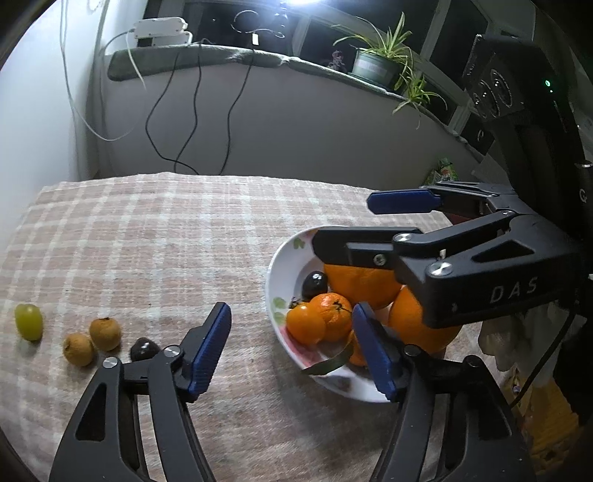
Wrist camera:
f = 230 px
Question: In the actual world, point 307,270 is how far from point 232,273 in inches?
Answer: It's about 2.7 inches.

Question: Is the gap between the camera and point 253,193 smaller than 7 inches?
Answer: No

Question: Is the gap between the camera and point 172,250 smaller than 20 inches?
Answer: Yes

